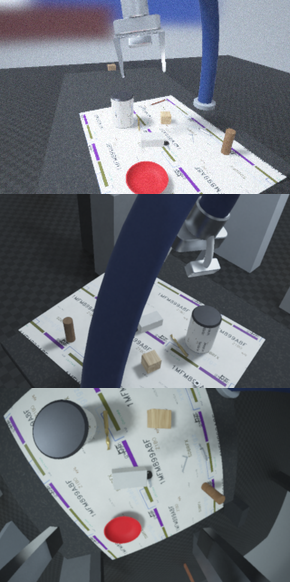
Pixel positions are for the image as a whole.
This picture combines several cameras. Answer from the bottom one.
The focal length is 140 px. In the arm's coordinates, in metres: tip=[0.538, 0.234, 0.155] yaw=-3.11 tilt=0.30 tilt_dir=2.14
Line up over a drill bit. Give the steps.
Drill bit: at (106, 429)
Going straight down, the gripper lands at: (114, 459)
Error right in the image ~ -0.014 m
Error up in the image ~ 0.063 m
Image right, in the arm's axes = (cos(yaw), sin(yaw)) = (cos(-3.11), sin(-3.11)) = (-1.000, -0.032)
Image up, in the arm's axes = (-sin(yaw), cos(yaw)) = (0.032, -1.000)
Move = error right * image right + error up * image up = -0.014 * (-1.000, -0.032) + 0.063 * (0.032, -1.000) = (0.016, -0.063) m
Target = tip + move = (0.538, 0.234) + (0.016, -0.063) = (0.554, 0.171) m
Length of the move = sqrt(0.016**2 + (-0.063)**2) = 0.065 m
Lined up before moving (within 0.02 m)? 0.065 >= 0.02, so no
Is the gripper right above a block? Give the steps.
Block: at (129, 477)
Going straight down, the gripper lands at: (114, 459)
Error right in the image ~ 0.026 m
Error up in the image ~ -0.029 m
Image right, in the arm's axes = (cos(yaw), sin(yaw)) = (cos(-3.11), sin(-3.11)) = (-1.000, -0.032)
Image up, in the arm's axes = (-sin(yaw), cos(yaw)) = (0.032, -1.000)
Move = error right * image right + error up * image up = 0.026 * (-1.000, -0.032) + (-0.029) * (0.032, -1.000) = (-0.027, 0.028) m
Target = tip + move = (0.538, 0.234) + (-0.027, 0.028) = (0.511, 0.262) m
Length of the move = sqrt((-0.027)**2 + 0.028**2) = 0.039 m
Lined up (within 0.02 m)? 0.039 >= 0.02, so no
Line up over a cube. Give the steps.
Cube: at (158, 418)
Going straight down, the gripper lands at: (114, 459)
Error right in the image ~ 0.075 m
Error up in the image ~ 0.083 m
Image right, in the arm's axes = (cos(yaw), sin(yaw)) = (cos(-3.11), sin(-3.11)) = (-1.000, -0.032)
Image up, in the arm's axes = (-sin(yaw), cos(yaw)) = (0.032, -1.000)
Move = error right * image right + error up * image up = 0.075 * (-1.000, -0.032) + 0.083 * (0.032, -1.000) = (-0.072, -0.085) m
Target = tip + move = (0.538, 0.234) + (-0.072, -0.085) = (0.466, 0.149) m
Length of the move = sqrt((-0.072)**2 + (-0.085)**2) = 0.111 m
Lined up before moving (within 0.02 m)? 0.111 >= 0.02, so no
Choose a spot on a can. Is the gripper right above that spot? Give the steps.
Can: at (63, 429)
Going straight down, the gripper lands at: (114, 459)
Error right in the image ~ -0.063 m
Error up in the image ~ 0.071 m
Image right, in the arm's axes = (cos(yaw), sin(yaw)) = (cos(-3.11), sin(-3.11)) = (-1.000, -0.032)
Image up, in the arm's axes = (-sin(yaw), cos(yaw)) = (0.032, -1.000)
Move = error right * image right + error up * image up = -0.063 * (-1.000, -0.032) + 0.071 * (0.032, -1.000) = (0.065, -0.069) m
Target = tip + move = (0.538, 0.234) + (0.065, -0.069) = (0.603, 0.165) m
Length of the move = sqrt(0.065**2 + (-0.069)**2) = 0.095 m
Lined up (within 0.02 m)? 0.095 >= 0.02, so no
